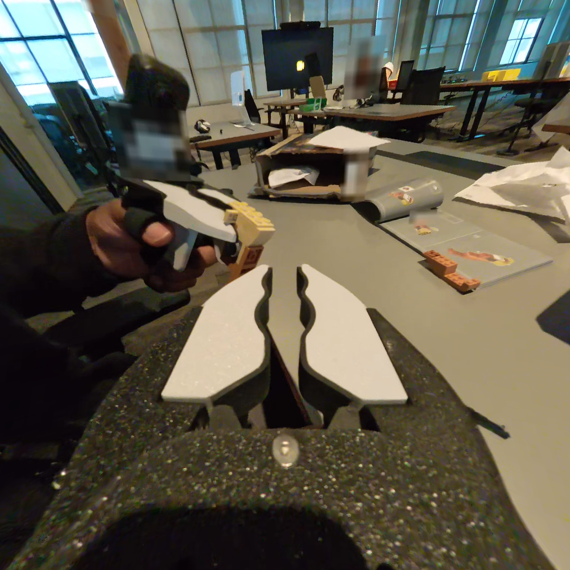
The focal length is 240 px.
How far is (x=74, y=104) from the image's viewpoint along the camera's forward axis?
1.32 metres

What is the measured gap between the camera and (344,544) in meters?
0.04

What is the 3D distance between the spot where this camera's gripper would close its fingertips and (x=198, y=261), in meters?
0.12

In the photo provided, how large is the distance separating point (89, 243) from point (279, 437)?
0.892ft

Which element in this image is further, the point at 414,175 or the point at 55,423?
the point at 414,175

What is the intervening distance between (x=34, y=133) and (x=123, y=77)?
5.701 feet

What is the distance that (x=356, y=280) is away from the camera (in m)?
0.31

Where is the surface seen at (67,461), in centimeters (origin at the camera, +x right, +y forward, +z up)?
(-16.8, 18.5, -13.6)

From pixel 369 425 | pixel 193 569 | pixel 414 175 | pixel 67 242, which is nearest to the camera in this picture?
pixel 193 569

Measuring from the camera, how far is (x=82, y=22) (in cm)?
399.9

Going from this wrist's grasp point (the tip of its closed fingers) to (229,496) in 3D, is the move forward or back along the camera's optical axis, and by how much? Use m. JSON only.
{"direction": "back", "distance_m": 0.101}

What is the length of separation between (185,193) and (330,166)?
53.1 cm

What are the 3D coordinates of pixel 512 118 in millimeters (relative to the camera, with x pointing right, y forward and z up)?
(4383, 4612, 3209)

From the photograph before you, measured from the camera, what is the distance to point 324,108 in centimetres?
334.2

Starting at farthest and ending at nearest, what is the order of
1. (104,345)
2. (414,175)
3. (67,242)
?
(414,175) > (104,345) > (67,242)

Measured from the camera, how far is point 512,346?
22.1 cm

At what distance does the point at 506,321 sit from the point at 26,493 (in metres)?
0.42

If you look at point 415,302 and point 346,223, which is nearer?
point 415,302

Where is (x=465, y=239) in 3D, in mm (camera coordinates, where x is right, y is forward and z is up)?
(266, 353, 67)

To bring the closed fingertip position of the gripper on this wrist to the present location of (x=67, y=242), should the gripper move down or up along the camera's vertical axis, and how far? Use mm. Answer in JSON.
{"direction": "up", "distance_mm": 32}

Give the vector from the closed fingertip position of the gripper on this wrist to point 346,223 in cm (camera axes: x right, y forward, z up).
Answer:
(11.3, 29.1, 10.3)

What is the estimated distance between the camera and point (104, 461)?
0.05 meters

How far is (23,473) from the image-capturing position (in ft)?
0.55

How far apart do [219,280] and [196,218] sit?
0.34 meters

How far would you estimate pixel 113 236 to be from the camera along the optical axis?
217 mm

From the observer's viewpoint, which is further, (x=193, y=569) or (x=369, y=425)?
(x=369, y=425)

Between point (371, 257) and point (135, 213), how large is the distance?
0.955ft
